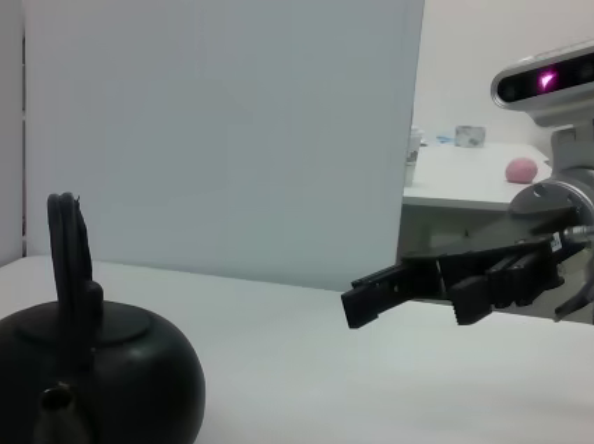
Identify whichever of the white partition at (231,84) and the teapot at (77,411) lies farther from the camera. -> the white partition
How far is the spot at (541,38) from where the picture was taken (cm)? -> 262.1 cm
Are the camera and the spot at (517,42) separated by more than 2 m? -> yes
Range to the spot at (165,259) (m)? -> 0.903 m
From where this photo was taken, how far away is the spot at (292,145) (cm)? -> 85.3 cm
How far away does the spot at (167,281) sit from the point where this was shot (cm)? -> 85.8 cm
